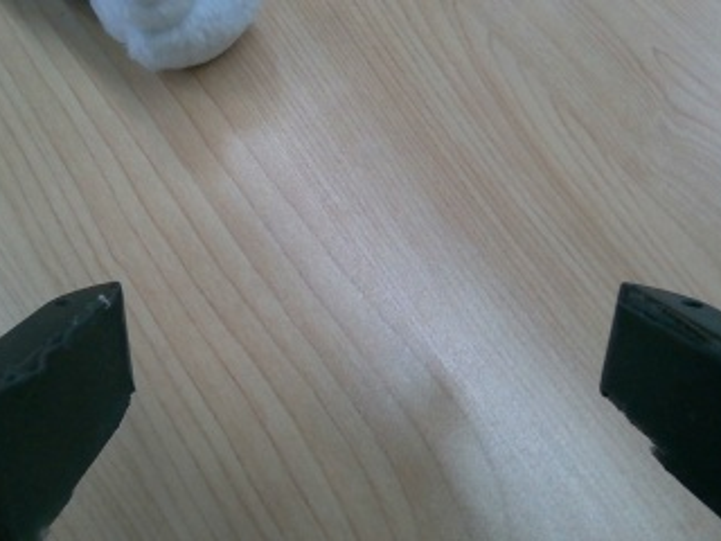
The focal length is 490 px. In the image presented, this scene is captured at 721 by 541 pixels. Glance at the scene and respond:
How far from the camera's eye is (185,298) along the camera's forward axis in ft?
0.49

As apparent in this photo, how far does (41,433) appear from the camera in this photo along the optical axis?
0.06 m

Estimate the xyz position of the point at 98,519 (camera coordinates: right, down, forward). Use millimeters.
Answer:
(-72, 69, 129)

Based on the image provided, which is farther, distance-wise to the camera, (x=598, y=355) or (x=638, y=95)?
(x=638, y=95)

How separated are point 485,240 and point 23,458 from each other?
0.14 m

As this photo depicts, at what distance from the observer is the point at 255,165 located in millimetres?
164

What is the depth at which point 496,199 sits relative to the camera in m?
0.17

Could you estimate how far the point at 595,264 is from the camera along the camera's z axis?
16.5cm

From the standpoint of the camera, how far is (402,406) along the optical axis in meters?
0.15

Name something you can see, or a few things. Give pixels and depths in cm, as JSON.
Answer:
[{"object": "toy", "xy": [174, 25], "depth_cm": 14.5}]

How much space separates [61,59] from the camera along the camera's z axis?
169 millimetres

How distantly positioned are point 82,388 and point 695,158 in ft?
0.66

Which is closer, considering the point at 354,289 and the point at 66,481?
the point at 66,481

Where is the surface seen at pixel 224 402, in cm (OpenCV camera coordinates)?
(-4.0, 3.9, 14.1)

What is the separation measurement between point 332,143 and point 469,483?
0.12m

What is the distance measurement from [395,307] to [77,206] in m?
0.11

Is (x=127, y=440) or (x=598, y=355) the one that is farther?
(x=598, y=355)

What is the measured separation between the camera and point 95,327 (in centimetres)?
7.3
